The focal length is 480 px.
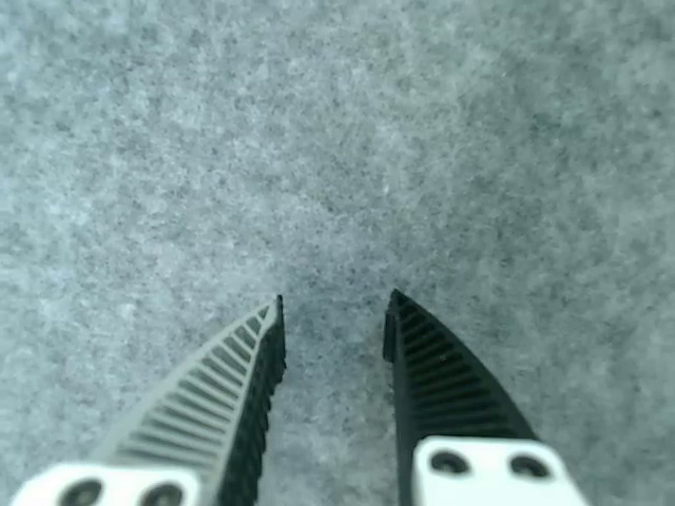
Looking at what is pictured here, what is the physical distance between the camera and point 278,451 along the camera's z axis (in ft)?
0.438

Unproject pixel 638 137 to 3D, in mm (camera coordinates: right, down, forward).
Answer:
(75, -30, 119)

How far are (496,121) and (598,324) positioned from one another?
62 millimetres

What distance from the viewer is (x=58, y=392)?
0.417ft

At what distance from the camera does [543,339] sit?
0.427 feet

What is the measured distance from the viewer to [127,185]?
11.6cm

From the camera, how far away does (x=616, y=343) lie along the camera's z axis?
5.17 inches

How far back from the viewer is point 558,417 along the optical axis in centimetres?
13.6

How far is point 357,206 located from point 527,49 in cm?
5.5

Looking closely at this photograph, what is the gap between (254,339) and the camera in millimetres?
107

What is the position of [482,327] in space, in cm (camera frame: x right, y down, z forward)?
(3.9, 1.9, 12.8)

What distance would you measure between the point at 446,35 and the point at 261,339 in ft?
0.270

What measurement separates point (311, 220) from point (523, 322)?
6.3 centimetres

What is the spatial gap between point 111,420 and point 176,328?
0.032 meters

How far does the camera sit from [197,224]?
119 mm

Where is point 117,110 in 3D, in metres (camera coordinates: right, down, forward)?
(-0.051, -0.034, 0.112)

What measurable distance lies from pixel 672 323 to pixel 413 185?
82mm

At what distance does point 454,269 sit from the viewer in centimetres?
12.4
